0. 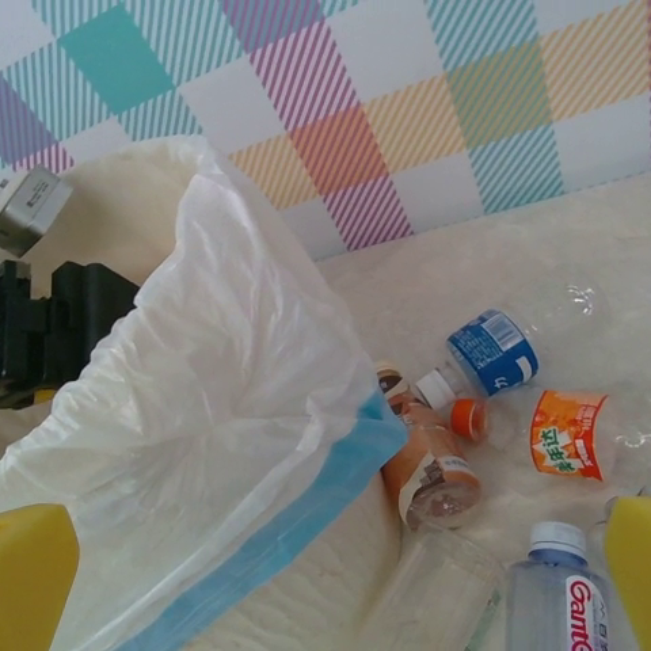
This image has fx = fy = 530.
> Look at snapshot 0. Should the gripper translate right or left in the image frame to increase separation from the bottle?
left
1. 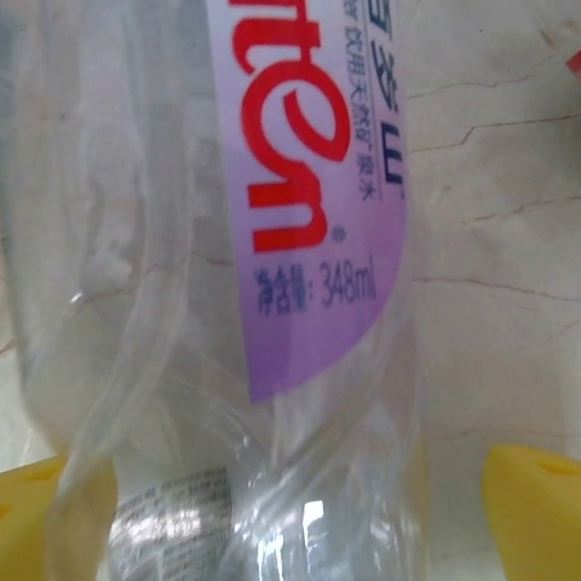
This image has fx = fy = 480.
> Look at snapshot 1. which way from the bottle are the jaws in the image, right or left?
right
